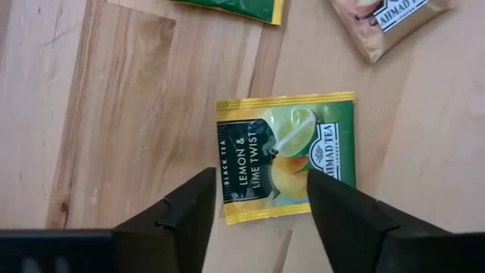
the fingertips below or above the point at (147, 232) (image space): Above.
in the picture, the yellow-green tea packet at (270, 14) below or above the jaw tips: Above.
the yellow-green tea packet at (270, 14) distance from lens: 129 mm.
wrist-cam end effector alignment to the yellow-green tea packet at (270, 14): Right 3 mm, up 73 mm.
